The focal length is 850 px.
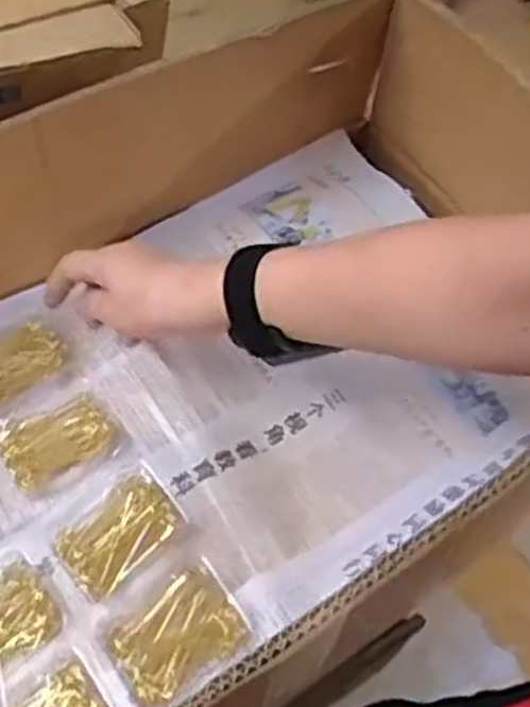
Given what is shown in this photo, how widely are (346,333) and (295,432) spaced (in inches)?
6.16

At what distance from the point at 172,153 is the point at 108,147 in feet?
0.221

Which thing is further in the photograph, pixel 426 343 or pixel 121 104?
pixel 121 104

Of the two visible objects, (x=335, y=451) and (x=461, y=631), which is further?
(x=461, y=631)

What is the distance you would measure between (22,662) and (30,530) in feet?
0.243

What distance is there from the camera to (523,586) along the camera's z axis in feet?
3.877

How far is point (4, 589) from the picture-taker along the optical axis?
531 mm

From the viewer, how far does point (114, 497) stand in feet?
1.840

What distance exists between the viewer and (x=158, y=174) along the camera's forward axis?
2.146ft

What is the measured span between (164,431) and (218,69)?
0.845ft

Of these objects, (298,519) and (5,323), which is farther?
(5,323)

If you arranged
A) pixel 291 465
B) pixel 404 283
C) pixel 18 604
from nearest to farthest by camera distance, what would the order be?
pixel 404 283, pixel 18 604, pixel 291 465

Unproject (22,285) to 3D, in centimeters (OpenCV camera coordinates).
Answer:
(-19.4, -5.4, 66.4)

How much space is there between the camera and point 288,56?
61.4 cm

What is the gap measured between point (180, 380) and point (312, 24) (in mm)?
274

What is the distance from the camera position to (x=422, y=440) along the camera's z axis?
0.616m

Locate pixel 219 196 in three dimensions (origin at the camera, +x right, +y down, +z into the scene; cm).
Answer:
(-3.7, -12.9, 68.8)

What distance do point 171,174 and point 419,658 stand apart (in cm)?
66.4

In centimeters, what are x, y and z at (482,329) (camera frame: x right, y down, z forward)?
(10.4, -1.3, 42.5)

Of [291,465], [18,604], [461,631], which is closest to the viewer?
[18,604]

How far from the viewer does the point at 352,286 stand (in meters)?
0.447

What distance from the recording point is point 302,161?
718 millimetres

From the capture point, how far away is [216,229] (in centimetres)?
67.7
